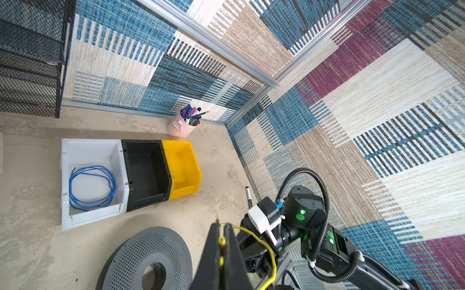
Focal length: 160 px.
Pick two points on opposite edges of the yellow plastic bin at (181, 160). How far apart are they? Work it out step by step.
Actual size ≈ 18.5 cm
Edge pixels: (179, 141), (186, 194)
Size in pixels = √((186 − 179)² + (194 − 141)²) = 53 px
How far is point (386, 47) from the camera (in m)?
0.590
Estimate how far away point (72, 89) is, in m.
0.498
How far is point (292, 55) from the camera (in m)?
0.769
